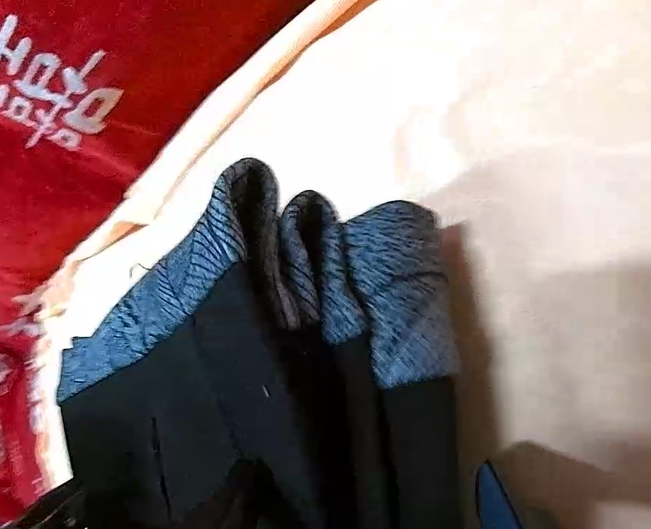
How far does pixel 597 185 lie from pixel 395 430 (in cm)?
10.7

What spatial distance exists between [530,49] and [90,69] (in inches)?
11.06

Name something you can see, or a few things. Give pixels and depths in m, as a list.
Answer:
- pants (294, 428): 0.106 m

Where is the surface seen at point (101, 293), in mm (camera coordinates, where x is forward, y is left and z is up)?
(506, 288, -25)

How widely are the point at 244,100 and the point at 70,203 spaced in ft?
0.893

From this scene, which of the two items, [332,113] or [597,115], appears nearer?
[597,115]

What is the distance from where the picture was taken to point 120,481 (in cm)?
20.3

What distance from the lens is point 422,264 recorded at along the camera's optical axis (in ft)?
0.412

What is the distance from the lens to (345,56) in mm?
230

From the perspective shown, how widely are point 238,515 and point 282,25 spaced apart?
290mm

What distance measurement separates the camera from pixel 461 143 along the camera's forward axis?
17.0cm

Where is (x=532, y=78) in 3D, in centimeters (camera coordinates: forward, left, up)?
(15.0, -7.9, 7.9)

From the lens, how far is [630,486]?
99 mm

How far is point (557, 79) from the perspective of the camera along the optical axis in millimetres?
142

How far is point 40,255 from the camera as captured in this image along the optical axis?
1.677ft

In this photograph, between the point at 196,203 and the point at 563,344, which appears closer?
the point at 563,344

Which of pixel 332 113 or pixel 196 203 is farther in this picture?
pixel 196 203

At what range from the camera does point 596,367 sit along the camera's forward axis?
0.385 feet
